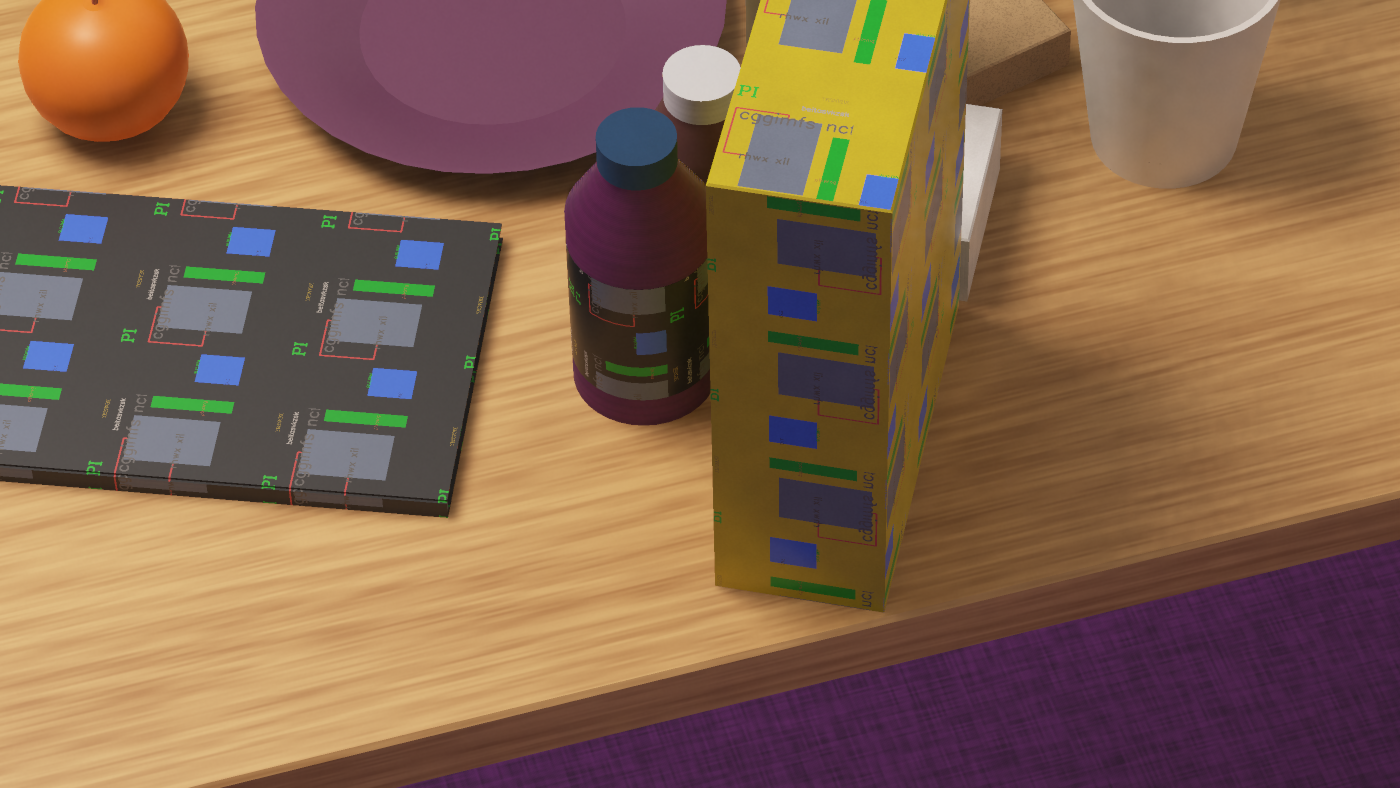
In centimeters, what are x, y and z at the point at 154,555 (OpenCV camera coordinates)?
(-20.6, 6.1, 180.2)

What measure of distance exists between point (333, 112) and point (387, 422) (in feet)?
0.529

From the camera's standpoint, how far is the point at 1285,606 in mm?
2971

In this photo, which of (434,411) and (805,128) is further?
(434,411)

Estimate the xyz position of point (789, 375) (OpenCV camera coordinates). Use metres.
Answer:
(0.032, -0.007, 1.686)

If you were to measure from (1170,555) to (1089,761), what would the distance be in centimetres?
111.3

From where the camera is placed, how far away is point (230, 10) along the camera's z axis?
199.1 centimetres

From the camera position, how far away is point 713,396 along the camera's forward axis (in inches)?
67.09

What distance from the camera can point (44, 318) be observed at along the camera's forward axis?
1868 millimetres

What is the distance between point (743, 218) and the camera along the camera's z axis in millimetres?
1630

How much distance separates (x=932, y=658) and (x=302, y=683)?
4.018 ft

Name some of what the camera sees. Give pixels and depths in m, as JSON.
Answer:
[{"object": "bottle", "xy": [638, 274], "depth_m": 1.774}]

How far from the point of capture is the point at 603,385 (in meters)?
1.828

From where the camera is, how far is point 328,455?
1.820m

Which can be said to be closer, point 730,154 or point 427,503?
point 730,154

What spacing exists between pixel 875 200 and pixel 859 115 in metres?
0.040

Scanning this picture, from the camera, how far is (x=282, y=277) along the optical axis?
188.0 cm
